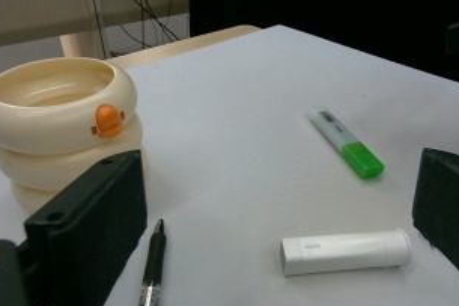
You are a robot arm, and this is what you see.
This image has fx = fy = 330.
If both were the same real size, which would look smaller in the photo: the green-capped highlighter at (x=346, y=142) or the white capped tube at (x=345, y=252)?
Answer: The green-capped highlighter
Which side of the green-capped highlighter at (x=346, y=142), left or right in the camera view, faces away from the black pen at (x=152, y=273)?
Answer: Right
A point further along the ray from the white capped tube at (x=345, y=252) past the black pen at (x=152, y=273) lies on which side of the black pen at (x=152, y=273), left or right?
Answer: Left
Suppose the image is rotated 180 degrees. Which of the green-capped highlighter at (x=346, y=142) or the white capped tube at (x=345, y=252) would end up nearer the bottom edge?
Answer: The green-capped highlighter
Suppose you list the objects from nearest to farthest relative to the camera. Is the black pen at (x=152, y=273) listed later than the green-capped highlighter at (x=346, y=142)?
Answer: No
